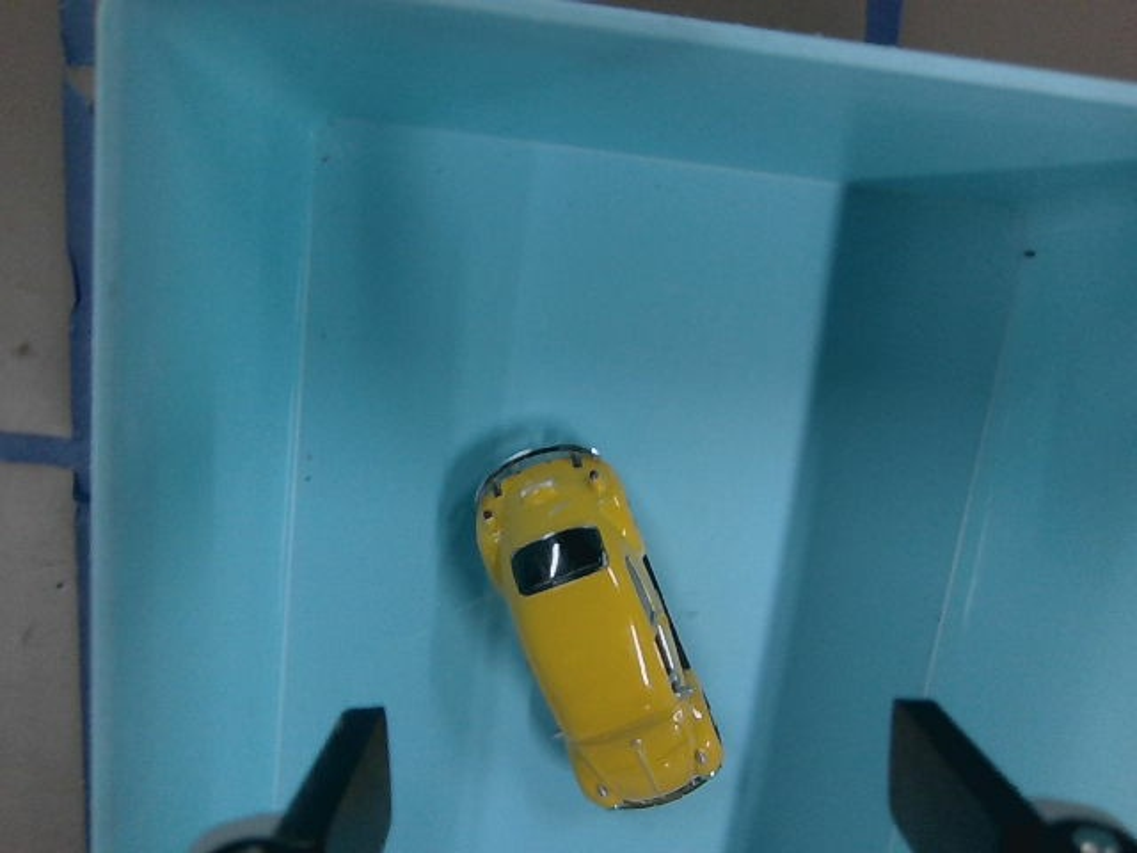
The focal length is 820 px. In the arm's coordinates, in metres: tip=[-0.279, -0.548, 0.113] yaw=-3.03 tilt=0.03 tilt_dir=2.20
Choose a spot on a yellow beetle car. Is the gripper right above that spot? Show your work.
Yellow beetle car: at (558, 537)
Spot straight below the gripper: (611, 601)
Error right in the picture ≈ -0.015 m
Error up in the picture ≈ 0.017 m
Picture right, in the arm's axes = (cos(yaw), sin(yaw)) = (cos(-3.03), sin(-3.03)) = (-0.994, -0.111)
Picture up, in the arm's axes = (-sin(yaw), cos(yaw)) = (0.111, -0.994)
Move = error right × picture right + error up × picture up = -0.015 × (-0.994, -0.111) + 0.017 × (0.111, -0.994) = (0.017, -0.015) m
Target = tip + move = (-0.279, -0.548) + (0.017, -0.015) = (-0.262, -0.563) m
Length of the move = √(0.017² + (-0.015)²) = 0.023 m
Lined up (within 0.02 m)? 0.023 ≥ 0.02, so no
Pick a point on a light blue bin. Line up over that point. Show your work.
Light blue bin: at (819, 279)
Spot straight below the gripper: (611, 601)
Error right in the picture ≈ 0.069 m
Error up in the picture ≈ 0.091 m
Picture right, in the arm's axes = (cos(yaw), sin(yaw)) = (cos(-3.03), sin(-3.03)) = (-0.994, -0.111)
Picture up, in the arm's axes = (-sin(yaw), cos(yaw)) = (0.111, -0.994)
Move = error right × picture right + error up × picture up = 0.069 × (-0.994, -0.111) + 0.091 × (0.111, -0.994) = (-0.058, -0.098) m
Target = tip + move = (-0.279, -0.548) + (-0.058, -0.098) = (-0.337, -0.646) m
Length of the move = √((-0.058)² + (-0.098)²) = 0.114 m
Lined up before the move (within 0.02 m)? 0.114 ≥ 0.02, so no
